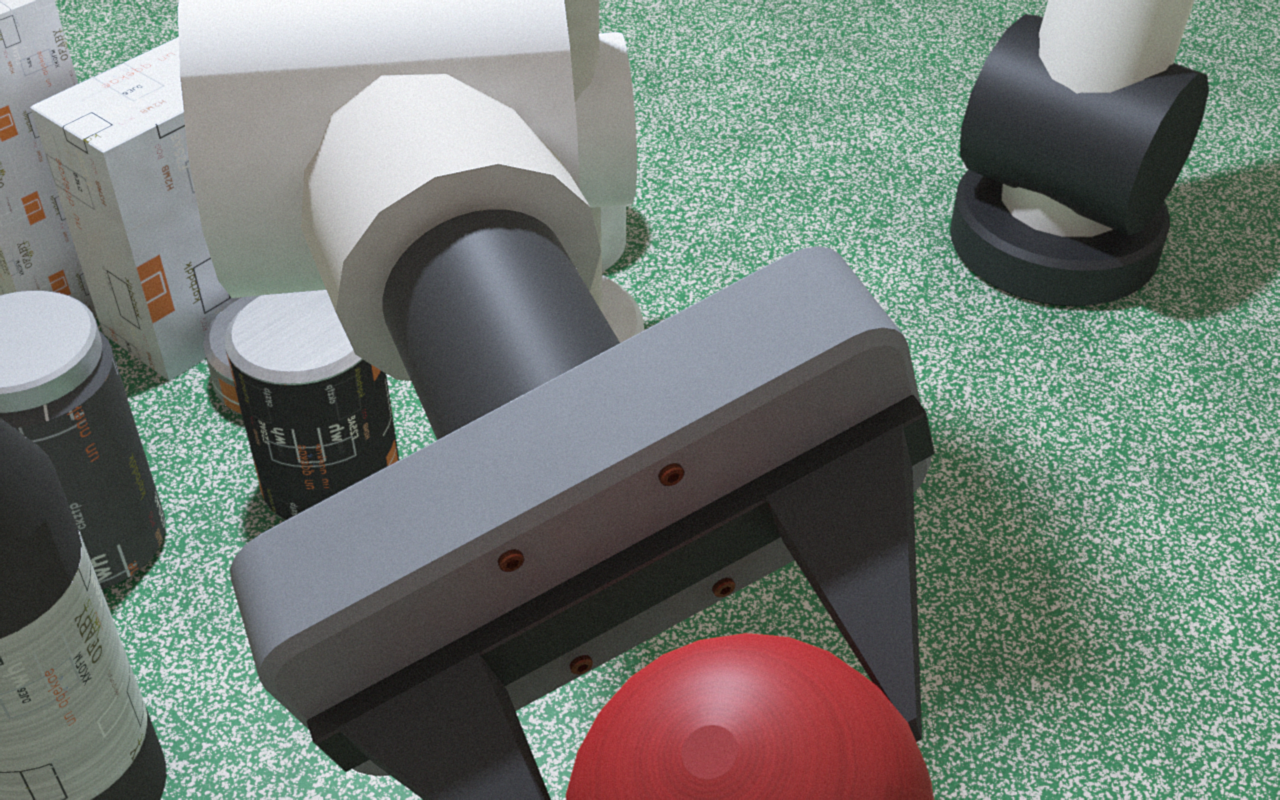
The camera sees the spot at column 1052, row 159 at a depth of eighty-five centimetres.
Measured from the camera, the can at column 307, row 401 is seventy centimetres away.
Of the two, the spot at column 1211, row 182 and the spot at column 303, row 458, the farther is the spot at column 1211, row 182.
